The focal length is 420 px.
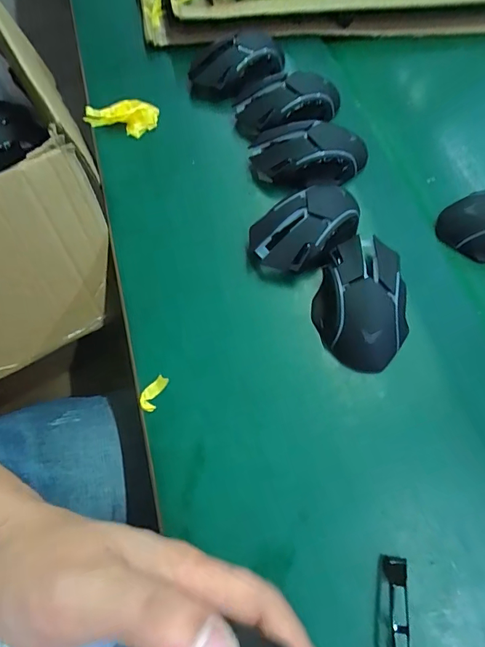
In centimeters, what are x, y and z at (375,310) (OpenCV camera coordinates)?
(10.6, -1.0, 32.9)

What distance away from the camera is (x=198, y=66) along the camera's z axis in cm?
46.7

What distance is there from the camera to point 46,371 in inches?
24.83

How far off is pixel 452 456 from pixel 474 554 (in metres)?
0.066

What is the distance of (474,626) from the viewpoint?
272 mm

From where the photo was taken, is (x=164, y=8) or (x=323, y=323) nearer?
(x=323, y=323)

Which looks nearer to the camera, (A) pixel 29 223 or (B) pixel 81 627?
(B) pixel 81 627

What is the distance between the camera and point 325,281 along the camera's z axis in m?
0.369

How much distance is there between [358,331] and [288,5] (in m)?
0.414

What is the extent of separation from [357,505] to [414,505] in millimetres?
41

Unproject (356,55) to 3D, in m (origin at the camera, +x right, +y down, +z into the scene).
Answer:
(0.141, -0.330, 0.512)

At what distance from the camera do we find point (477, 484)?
0.313 m

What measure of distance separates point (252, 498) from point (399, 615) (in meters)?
0.117

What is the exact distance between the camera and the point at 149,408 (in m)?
0.335

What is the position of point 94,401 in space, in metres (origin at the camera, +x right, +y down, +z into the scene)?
(-0.157, 0.083, 0.441)

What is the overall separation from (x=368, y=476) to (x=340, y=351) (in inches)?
3.84

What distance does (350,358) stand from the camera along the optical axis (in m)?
0.341

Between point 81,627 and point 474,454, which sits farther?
point 474,454

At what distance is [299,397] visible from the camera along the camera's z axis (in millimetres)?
336

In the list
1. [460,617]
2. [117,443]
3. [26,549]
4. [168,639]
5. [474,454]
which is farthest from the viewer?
[117,443]

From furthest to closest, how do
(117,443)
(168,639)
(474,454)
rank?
1. (117,443)
2. (474,454)
3. (168,639)

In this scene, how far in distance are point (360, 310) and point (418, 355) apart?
2.69 inches

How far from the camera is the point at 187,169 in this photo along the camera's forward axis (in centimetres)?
42.8
